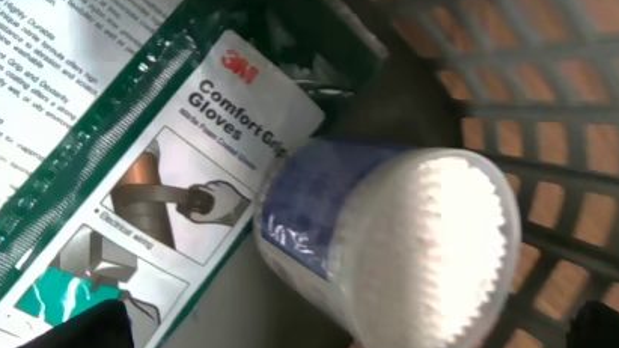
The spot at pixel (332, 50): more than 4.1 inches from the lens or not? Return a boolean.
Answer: true
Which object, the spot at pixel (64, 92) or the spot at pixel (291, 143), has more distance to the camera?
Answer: spot at pixel (291, 143)
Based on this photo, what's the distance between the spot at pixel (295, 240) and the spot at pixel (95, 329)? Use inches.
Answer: 4.1
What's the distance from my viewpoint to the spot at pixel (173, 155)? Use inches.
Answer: 8.0
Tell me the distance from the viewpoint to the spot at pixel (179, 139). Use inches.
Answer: 8.0
